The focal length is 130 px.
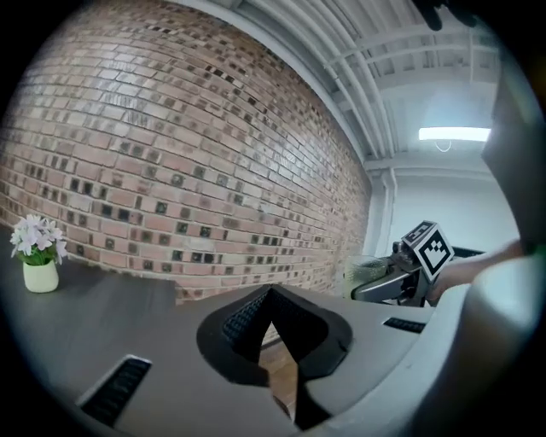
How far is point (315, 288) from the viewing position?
1200 mm

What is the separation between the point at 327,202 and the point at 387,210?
183.3 centimetres

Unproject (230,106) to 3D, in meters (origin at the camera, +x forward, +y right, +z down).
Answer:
(0.507, -0.211, -0.554)

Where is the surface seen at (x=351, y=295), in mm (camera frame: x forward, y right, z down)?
(165, 124, 124)

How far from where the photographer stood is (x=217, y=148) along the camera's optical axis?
0.510 m

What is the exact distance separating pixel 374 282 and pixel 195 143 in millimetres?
696

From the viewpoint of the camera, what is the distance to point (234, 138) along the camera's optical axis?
1.807 feet

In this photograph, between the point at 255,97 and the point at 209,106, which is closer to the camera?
the point at 209,106

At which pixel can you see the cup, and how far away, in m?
(367,276), 0.173 m

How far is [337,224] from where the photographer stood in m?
1.331

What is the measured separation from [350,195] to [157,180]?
184.4 cm

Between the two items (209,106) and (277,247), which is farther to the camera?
(277,247)

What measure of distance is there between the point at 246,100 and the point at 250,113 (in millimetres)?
88

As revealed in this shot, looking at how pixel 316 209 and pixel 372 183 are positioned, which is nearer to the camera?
pixel 316 209

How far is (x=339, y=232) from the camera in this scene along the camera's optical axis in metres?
1.407

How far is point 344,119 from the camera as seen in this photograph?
1.327 m

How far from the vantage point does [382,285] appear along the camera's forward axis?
0.468ft

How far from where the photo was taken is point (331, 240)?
127.9 cm
